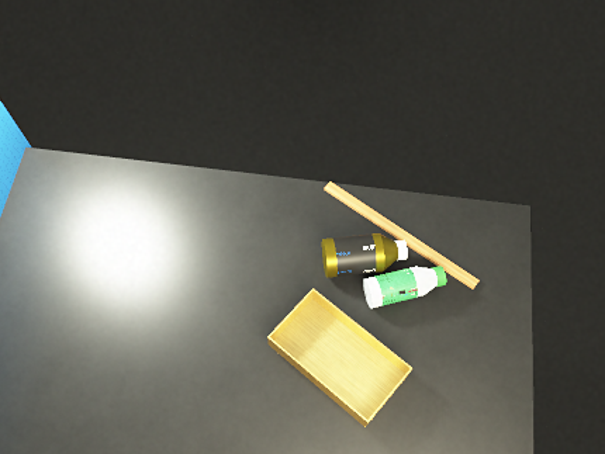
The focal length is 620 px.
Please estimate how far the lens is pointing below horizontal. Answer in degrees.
Around 62 degrees.
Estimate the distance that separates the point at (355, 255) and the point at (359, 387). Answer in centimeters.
Around 19.2 cm.
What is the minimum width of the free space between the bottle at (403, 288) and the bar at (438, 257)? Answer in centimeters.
Around 1.5 cm.
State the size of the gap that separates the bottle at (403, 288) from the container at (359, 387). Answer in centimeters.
Around 3.9 cm.
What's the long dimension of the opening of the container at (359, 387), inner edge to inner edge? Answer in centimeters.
Around 17.8 cm.
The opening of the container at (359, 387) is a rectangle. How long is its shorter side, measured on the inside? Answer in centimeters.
Around 9.5 cm.
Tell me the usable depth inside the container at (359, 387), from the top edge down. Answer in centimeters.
Around 3.5 cm.
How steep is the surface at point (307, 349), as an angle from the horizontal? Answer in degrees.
Around 0 degrees.
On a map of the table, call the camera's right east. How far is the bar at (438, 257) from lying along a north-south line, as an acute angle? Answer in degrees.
Around 53 degrees.
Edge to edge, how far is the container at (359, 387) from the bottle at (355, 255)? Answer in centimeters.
Around 3.1 cm.
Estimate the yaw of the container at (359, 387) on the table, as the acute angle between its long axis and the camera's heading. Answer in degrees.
Around 50 degrees.
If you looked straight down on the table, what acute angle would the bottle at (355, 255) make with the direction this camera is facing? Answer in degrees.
Around 82 degrees.
